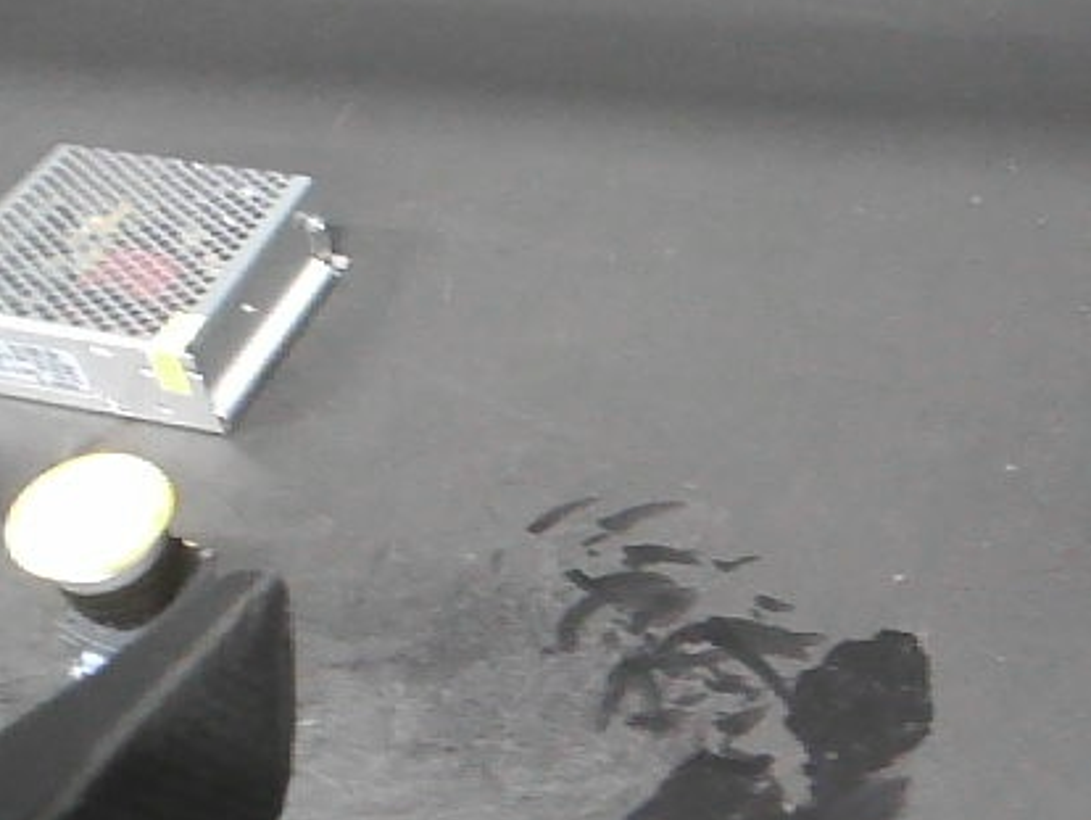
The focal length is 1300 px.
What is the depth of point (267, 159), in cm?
57.4
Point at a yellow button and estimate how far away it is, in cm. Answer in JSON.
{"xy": [88, 526], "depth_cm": 33.0}
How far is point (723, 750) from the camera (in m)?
0.360
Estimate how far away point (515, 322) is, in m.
0.491
